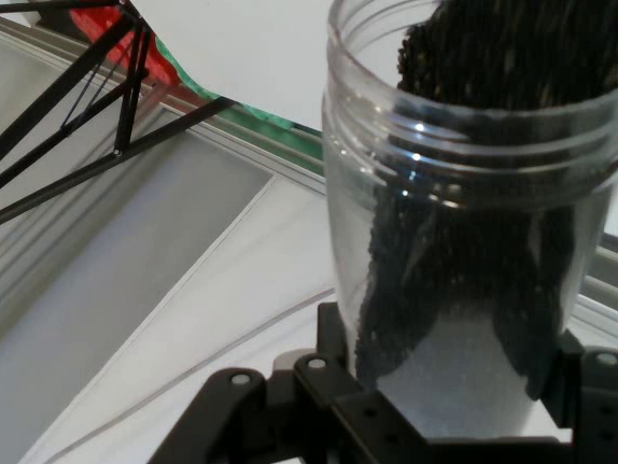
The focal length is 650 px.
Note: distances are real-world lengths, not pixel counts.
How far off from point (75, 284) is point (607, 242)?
76.4 centimetres

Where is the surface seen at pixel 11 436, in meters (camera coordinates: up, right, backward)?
(-0.274, -0.397, -0.884)

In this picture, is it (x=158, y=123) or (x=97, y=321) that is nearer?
(x=97, y=321)

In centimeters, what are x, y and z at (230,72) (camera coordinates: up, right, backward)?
(16.7, -8.1, -67.9)

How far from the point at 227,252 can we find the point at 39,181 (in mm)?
496

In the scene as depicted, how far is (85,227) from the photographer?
1.08m

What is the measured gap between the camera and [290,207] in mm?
890

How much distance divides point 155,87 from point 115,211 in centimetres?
22.0

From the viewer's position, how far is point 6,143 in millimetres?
804

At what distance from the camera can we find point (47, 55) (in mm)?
1433

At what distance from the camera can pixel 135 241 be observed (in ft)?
3.31

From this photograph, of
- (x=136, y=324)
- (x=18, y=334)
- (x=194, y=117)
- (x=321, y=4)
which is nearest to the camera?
(x=321, y=4)

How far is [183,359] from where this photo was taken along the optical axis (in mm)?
825

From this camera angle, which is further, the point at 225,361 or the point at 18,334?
the point at 18,334

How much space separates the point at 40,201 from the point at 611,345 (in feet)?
2.10

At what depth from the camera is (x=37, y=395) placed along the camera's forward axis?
907 mm

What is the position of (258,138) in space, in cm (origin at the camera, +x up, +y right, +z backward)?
(13.2, -7.0, -91.2)

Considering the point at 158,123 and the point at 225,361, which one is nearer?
the point at 225,361

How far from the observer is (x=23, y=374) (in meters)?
0.95

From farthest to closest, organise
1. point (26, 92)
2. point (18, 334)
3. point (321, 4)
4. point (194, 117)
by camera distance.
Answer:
point (26, 92), point (18, 334), point (194, 117), point (321, 4)

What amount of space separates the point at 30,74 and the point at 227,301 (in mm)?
922

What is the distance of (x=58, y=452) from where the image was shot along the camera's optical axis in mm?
828

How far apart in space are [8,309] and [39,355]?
5.48 inches
